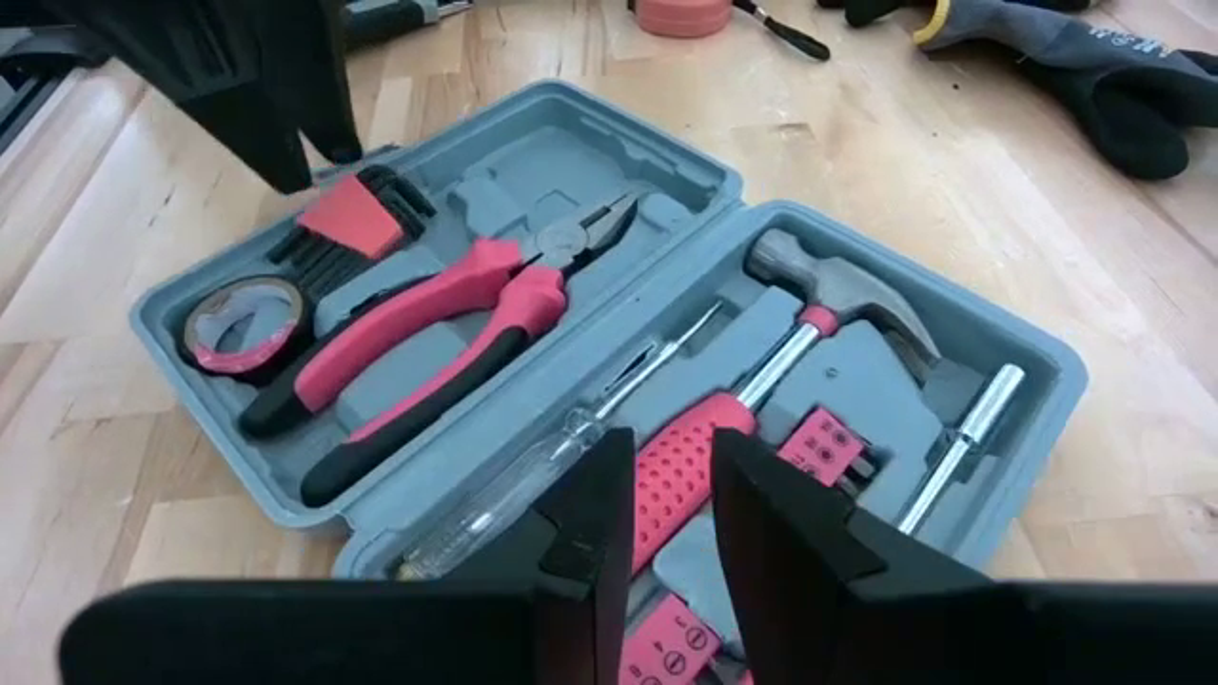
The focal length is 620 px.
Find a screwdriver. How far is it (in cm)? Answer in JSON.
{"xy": [484, 516], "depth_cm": 16.6}
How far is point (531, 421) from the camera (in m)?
0.181
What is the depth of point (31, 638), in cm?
16.9
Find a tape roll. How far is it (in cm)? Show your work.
Pixel: (252, 316)
Endpoints: (206, 371), (294, 284)
Apparent size = sqrt((294 - 206)**2 + (371 - 284)**2) = 124 px
True size ~ 4.1 cm
Distance from the camera = focal length * true size / apparent size = 620 * 4.1 / 124 = 20.5 cm
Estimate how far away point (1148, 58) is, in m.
0.293
